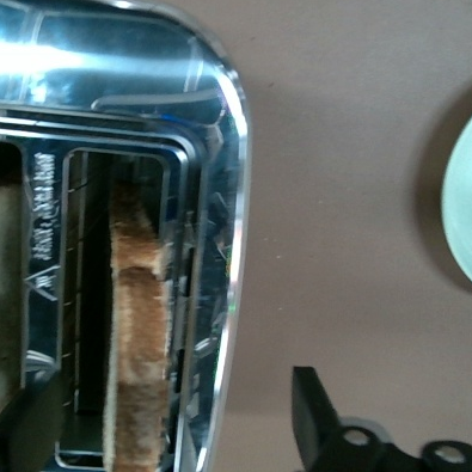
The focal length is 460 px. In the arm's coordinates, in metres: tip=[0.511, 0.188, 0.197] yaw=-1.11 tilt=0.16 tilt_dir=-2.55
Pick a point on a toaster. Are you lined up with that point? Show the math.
Toaster: pixel (66, 90)
Spot straight below the gripper: (180, 346)
Gap right in the image ≈ -0.037 m
Gap up in the image ≈ 0.102 m
Image right, in the arm's axes = (cos(yaw), sin(yaw)) = (cos(-1.11), sin(-1.11)) = (0.445, -0.896)
Image up, in the arm's axes = (-sin(yaw), cos(yaw)) = (0.896, 0.445)
Move = gap right · image right + gap up · image up = -0.037 · (0.445, -0.896) + 0.102 · (0.896, 0.445) = (0.075, 0.079) m
New position = tip + move = (0.511, 0.188) + (0.075, 0.079) = (0.586, 0.267) m
Distance to move = √(0.075² + 0.079²) = 0.109 m
Lined up (within 0.02 m)? 0.109 ≥ 0.02, so no
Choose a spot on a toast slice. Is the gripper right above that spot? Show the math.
Toast slice: pixel (138, 384)
Spot straight below the gripper: (180, 346)
Gap right in the image ≈ -0.011 m
Gap up in the image ≈ 0.013 m (as if seen from straight overhead; perspective puts the point's pixel below the landing spot)
Image right, in the arm's axes = (cos(yaw), sin(yaw)) = (cos(-1.11), sin(-1.11)) = (0.445, -0.896)
Image up, in the arm's axes = (-sin(yaw), cos(yaw)) = (0.896, 0.445)
Move = gap right · image right + gap up · image up = -0.011 · (0.445, -0.896) + 0.013 · (0.896, 0.445) = (0.007, 0.016) m
New position = tip + move = (0.511, 0.188) + (0.007, 0.016) = (0.518, 0.204) m
Distance to move = √(0.007² + 0.016²) = 0.017 m
Lined up (within 0.02 m)? 0.017 < 0.02, so yes
